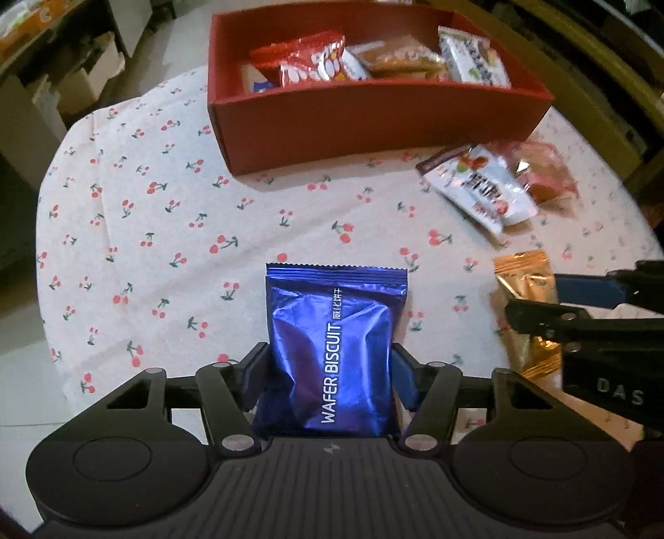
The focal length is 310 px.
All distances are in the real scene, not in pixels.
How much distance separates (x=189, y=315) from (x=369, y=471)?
0.155m

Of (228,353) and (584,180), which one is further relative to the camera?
(584,180)

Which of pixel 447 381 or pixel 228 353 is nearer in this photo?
pixel 447 381

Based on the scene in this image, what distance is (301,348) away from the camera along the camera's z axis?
146 millimetres

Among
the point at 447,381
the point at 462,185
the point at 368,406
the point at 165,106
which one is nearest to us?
the point at 447,381

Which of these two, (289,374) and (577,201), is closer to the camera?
(289,374)

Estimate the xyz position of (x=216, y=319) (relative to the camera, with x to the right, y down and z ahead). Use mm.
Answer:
(-69, 24, 174)

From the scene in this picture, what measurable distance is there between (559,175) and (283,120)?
23.1 cm

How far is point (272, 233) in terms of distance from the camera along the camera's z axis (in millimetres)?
196

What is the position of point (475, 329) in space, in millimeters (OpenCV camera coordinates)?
(91, 33, 180)

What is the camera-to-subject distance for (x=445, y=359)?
0.172 meters

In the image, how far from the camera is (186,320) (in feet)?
0.565

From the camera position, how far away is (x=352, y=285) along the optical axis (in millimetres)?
160

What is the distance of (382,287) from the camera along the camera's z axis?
0.160 m

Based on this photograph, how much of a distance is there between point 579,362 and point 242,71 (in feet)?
1.174

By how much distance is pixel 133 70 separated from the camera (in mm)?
734

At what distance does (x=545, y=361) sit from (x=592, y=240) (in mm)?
172

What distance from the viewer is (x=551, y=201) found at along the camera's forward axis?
0.226m

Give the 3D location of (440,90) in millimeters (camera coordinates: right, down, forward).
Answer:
(75, -130, 176)

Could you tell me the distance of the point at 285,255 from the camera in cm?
19.1

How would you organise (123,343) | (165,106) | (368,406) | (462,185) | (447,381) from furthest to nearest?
(165,106) → (462,185) → (123,343) → (368,406) → (447,381)

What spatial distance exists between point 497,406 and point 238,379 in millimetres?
84

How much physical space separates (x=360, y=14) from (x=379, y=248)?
27.5 centimetres
